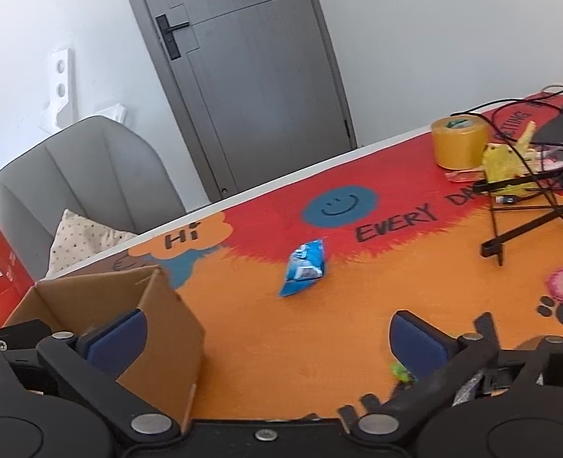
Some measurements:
Operator: Does this frame include the blue snack packet?
Robot: Yes.
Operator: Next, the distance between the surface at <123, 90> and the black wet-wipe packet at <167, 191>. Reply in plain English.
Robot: I don't see the black wet-wipe packet anywhere in the frame.
